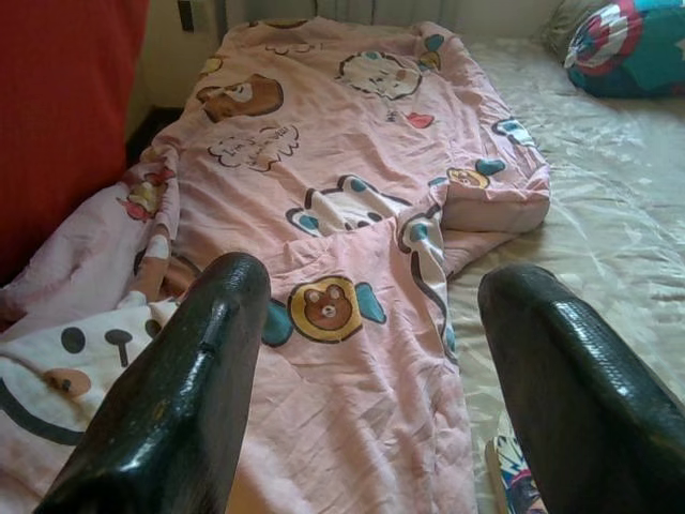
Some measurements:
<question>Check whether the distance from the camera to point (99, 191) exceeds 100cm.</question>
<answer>No.</answer>
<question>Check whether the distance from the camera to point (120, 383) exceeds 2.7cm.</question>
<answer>Yes.</answer>
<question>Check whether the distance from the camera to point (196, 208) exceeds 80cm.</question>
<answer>No.</answer>
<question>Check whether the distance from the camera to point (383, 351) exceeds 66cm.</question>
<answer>No.</answer>
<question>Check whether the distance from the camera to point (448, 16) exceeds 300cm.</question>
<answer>No.</answer>
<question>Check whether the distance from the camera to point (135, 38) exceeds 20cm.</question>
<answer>Yes.</answer>
